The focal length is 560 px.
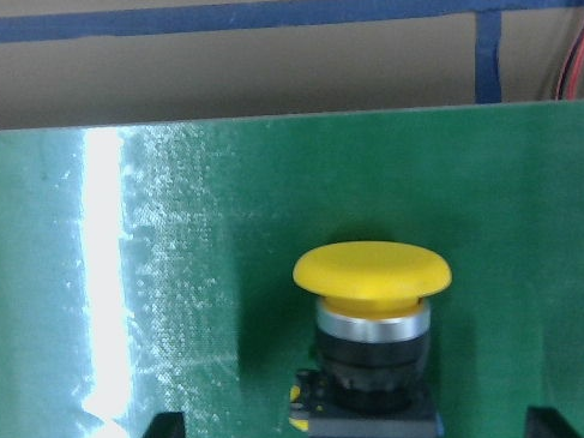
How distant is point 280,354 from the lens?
16.8 cm

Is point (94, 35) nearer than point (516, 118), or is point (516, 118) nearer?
point (516, 118)

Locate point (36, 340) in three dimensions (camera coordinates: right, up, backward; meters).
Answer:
(-0.079, -0.037, -0.175)

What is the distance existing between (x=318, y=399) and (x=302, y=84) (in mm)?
128

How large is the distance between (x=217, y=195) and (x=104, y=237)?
37mm

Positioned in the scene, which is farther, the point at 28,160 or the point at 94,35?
the point at 94,35

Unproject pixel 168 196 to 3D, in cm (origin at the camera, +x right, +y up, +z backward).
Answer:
(-3.6, 0.7, -16.5)

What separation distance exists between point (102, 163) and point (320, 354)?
0.275ft

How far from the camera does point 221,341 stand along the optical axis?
0.169m

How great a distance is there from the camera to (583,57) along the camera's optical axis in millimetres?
205

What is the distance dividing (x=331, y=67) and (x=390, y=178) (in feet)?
0.275

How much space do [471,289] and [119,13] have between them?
17.5 cm

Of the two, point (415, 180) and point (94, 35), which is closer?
point (415, 180)

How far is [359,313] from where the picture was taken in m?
0.144

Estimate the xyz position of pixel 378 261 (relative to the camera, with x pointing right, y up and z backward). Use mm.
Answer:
(23, -11, -149)

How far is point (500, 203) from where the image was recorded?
0.156 m

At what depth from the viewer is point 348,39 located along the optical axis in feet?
0.731

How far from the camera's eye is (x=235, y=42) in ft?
0.746

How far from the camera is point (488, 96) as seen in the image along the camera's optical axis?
22.0 cm

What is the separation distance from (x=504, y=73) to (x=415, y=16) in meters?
0.042

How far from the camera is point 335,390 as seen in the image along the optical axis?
150 mm
